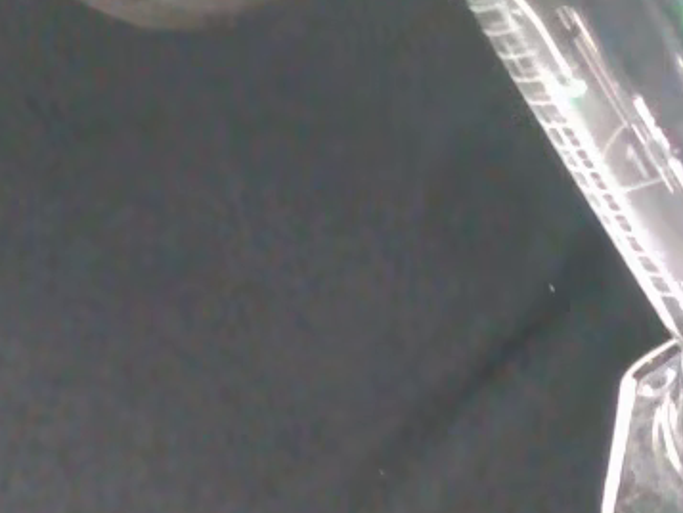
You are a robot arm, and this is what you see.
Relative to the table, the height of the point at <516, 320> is 0.0 inches.
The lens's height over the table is 10.7 inches.
